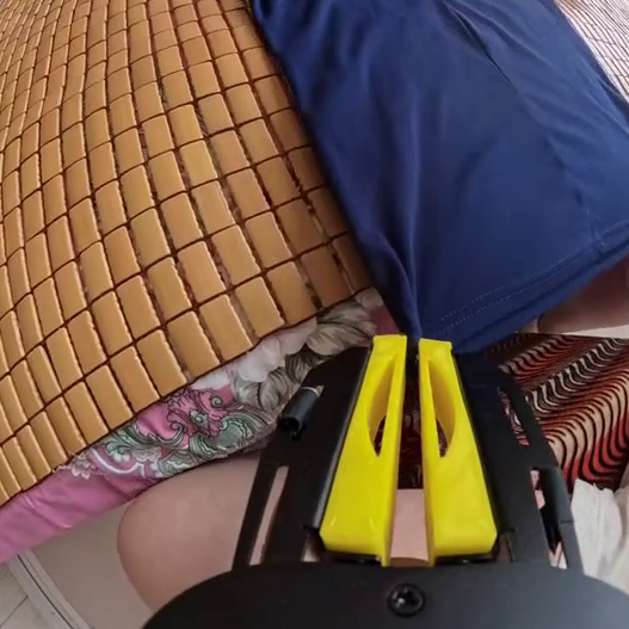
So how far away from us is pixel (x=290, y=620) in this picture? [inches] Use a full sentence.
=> The camera sees pixel (x=290, y=620) at a depth of 1.7 in.
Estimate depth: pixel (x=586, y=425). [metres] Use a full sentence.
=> In camera coordinates, pixel (x=586, y=425) has a depth of 0.209 m.
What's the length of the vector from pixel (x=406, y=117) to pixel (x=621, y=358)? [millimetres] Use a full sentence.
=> The distance from pixel (x=406, y=117) to pixel (x=621, y=358) is 316 mm.
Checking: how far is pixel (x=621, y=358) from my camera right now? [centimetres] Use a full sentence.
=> Measured from the camera, pixel (x=621, y=358) is 24.1 cm away.
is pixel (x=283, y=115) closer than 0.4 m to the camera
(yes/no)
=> yes
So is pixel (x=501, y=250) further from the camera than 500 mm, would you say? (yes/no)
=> no
